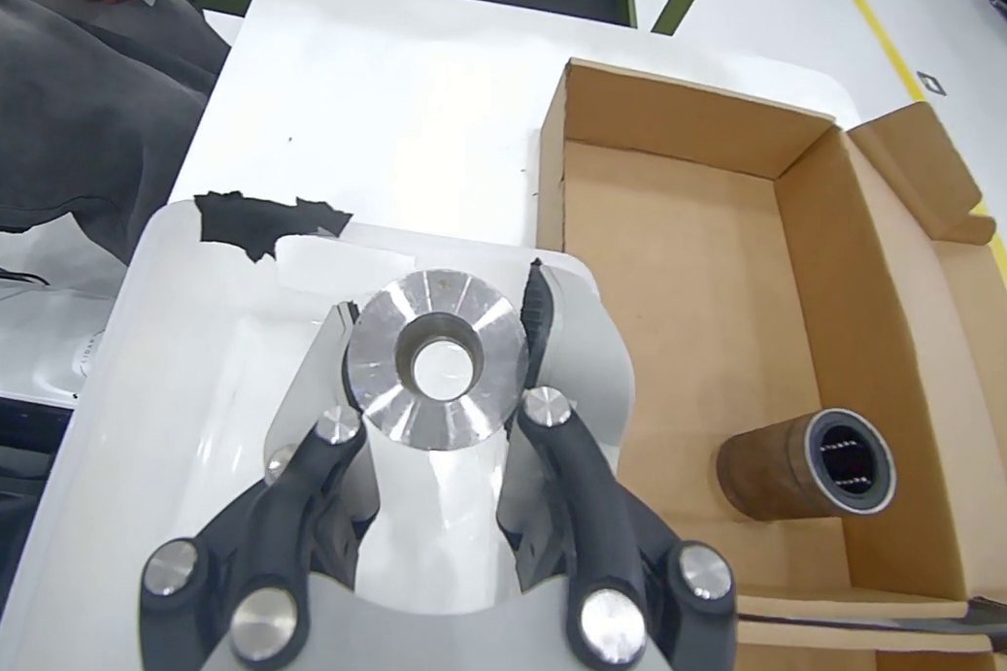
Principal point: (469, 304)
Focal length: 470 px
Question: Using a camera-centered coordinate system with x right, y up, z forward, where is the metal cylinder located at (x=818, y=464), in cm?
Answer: (17.2, -7.5, 21.2)

